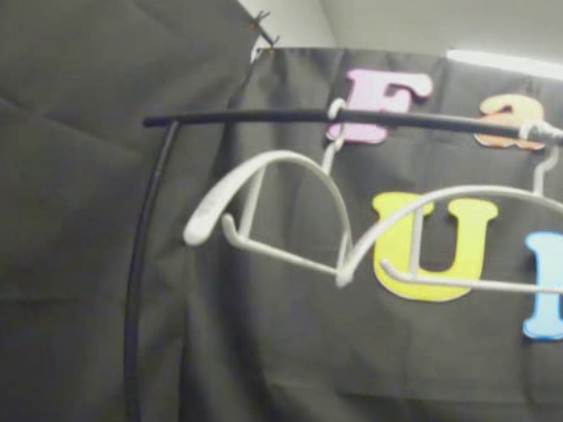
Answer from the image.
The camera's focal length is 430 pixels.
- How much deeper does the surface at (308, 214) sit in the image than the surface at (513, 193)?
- Roughly 83.4 centimetres.
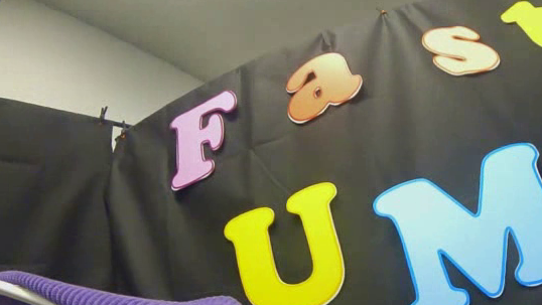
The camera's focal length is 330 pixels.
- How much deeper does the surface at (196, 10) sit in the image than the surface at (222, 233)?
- Roughly 127.4 centimetres.
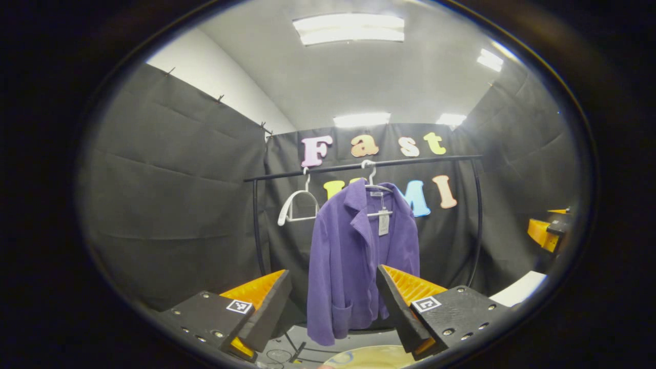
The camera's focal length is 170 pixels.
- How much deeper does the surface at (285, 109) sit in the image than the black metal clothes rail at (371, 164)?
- Roughly 210.9 centimetres.
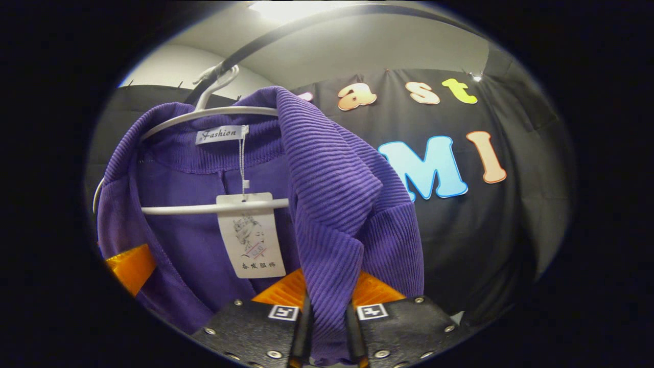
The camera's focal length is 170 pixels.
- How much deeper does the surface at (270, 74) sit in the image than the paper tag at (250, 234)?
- Roughly 162.6 centimetres.
